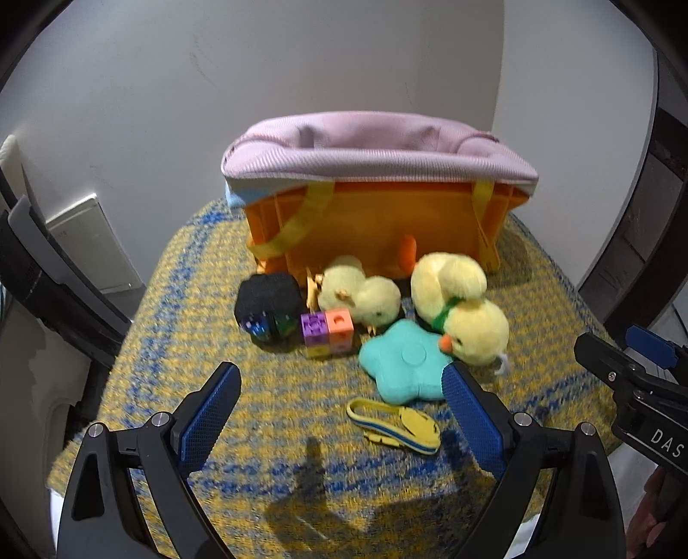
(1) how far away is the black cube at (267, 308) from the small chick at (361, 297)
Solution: 0.081 m
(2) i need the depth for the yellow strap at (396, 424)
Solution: 0.181 m
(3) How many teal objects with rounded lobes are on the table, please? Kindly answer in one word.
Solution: One
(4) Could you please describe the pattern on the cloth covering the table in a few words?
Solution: Yellow and blue woven plaid
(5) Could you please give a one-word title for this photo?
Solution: Toys
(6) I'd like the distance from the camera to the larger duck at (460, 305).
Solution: 0.189 m
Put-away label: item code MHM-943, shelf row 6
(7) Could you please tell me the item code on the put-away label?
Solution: MHM-943
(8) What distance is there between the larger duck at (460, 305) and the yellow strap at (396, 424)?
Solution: 0.104 m
